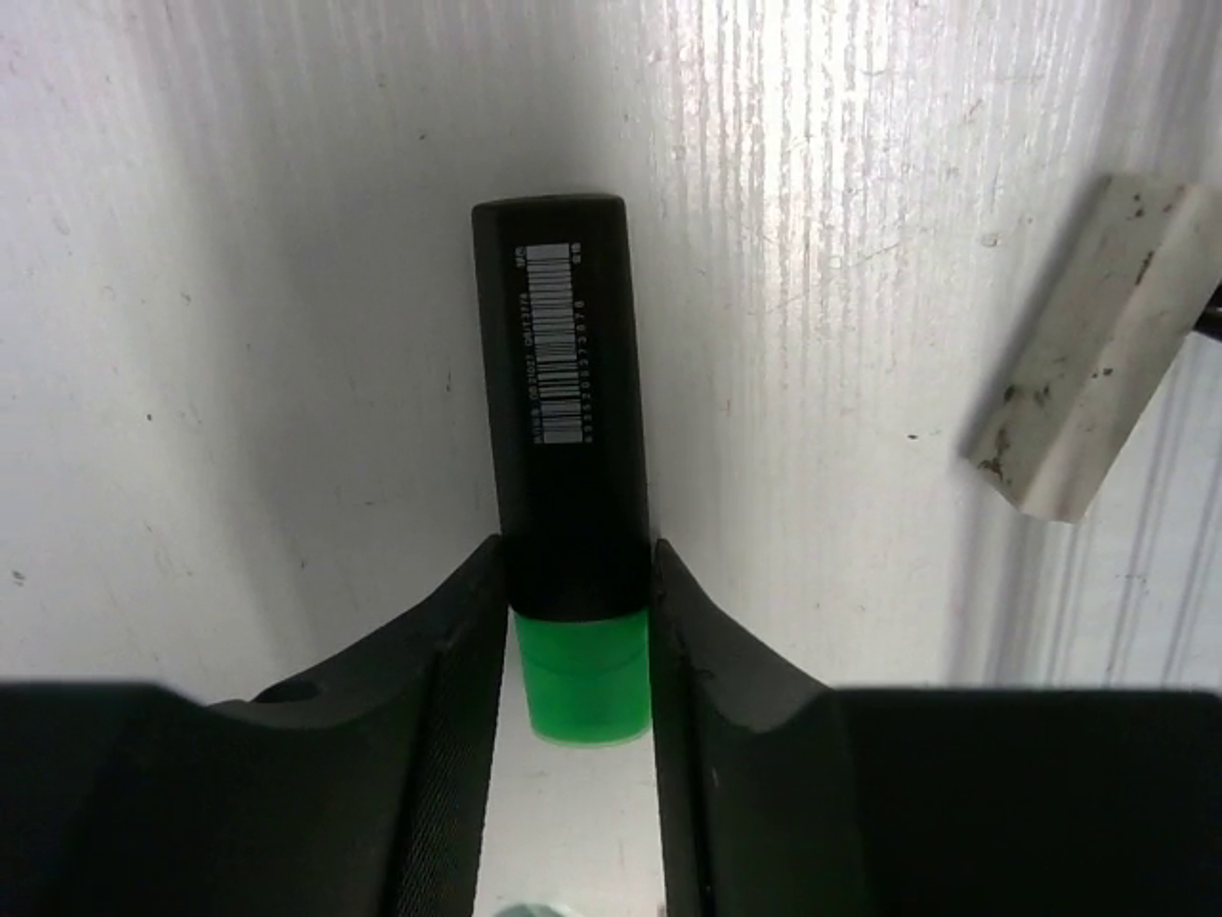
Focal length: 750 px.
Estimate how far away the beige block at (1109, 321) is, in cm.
11.0
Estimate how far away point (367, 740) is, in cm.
5.3
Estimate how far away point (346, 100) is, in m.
0.114
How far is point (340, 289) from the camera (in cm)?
12.6
